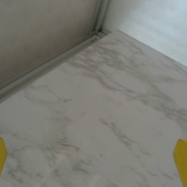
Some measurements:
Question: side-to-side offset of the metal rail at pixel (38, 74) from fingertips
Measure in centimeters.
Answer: left 11 cm

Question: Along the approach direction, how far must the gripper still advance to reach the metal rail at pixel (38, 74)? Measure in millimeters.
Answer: 246 mm

